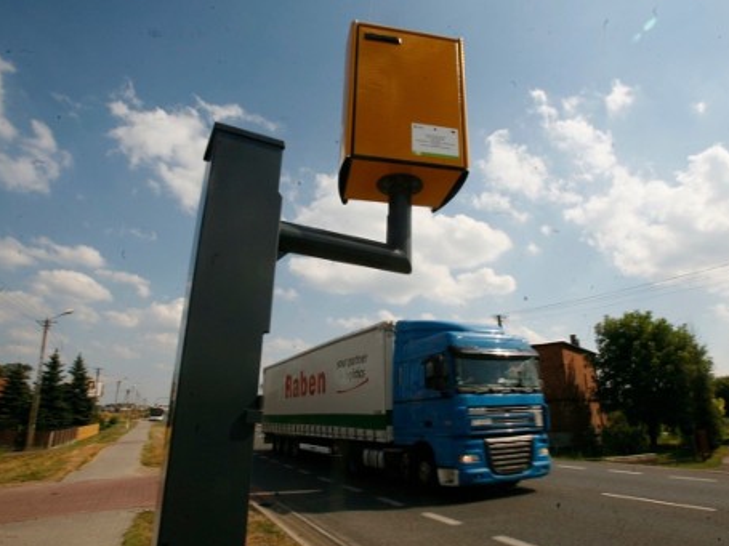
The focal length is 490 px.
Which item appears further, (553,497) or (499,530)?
(553,497)

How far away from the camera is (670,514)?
24.8 feet

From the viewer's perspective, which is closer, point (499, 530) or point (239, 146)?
point (239, 146)

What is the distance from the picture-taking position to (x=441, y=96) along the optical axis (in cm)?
198

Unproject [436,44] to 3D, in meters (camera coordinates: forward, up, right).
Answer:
(2.07, 0.99, 0.31)

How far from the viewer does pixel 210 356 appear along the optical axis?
1.39m

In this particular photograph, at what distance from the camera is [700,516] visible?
7380 millimetres

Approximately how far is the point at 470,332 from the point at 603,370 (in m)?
25.7

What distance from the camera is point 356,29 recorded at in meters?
2.01

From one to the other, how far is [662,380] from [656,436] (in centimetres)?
392

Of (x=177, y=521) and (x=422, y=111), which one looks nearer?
(x=177, y=521)

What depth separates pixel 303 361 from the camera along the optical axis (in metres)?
17.9

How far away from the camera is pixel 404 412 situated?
11.2 metres

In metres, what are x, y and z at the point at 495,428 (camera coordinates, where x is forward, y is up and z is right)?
(9.50, -3.05, 2.60)

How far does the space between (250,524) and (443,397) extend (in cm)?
408

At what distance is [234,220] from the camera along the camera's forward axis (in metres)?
1.52

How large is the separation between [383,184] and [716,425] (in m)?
28.0

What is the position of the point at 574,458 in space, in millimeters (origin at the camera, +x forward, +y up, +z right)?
(22416, -8718, 9893)

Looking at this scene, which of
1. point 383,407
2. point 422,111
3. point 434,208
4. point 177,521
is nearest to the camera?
point 177,521

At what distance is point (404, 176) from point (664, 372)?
3325cm

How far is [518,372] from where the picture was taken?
10409 millimetres

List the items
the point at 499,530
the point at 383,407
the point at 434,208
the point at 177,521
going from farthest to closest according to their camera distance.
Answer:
1. the point at 383,407
2. the point at 499,530
3. the point at 434,208
4. the point at 177,521

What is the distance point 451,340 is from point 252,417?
29.2ft
